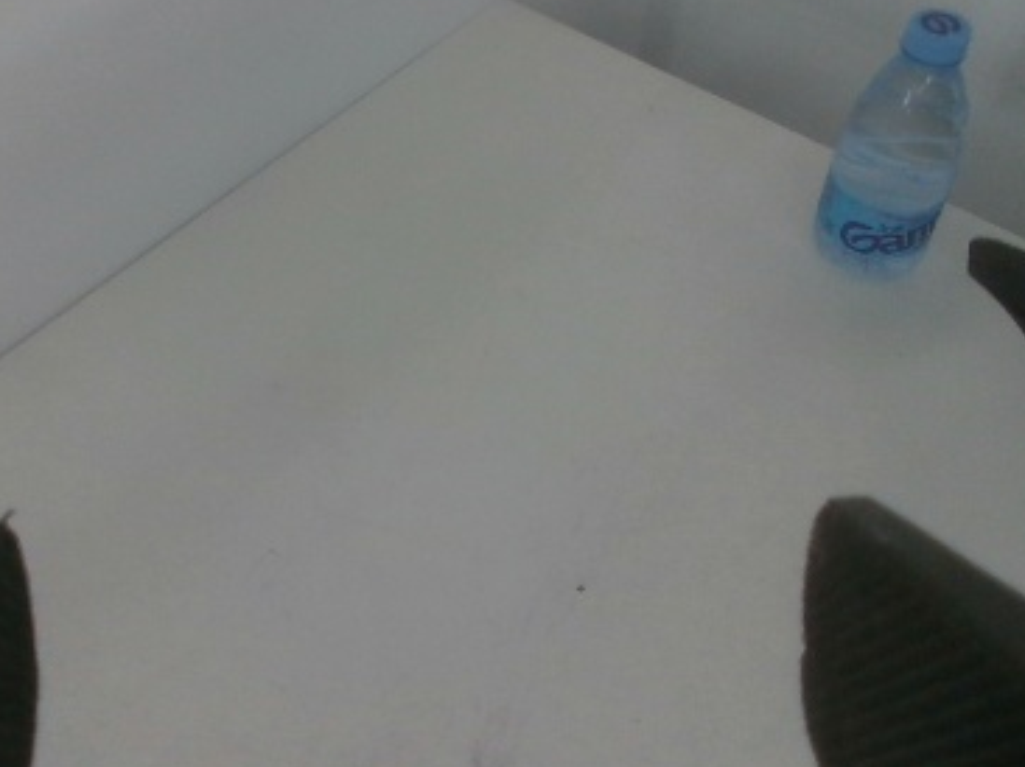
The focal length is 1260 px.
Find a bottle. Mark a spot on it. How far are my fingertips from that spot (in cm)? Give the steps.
Where the fingertips would meet: at (426, 590), depth ≈ 11.9 cm
Bottle: at (891, 146), depth ≈ 67.1 cm
Forward = object depth − fingertip depth = 67.1 − 11.9 = 55.2 cm
Right of the fingertips ≈ 26.3 cm
Down from the fingertips ≈ -10.2 cm
Total distance = √(forward² + right² + down²) = √(55.2² + 26.3² + (-10.2)²) = 62.0 cm
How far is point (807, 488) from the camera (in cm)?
65.6
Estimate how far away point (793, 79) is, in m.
1.006
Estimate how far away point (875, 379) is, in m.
0.700
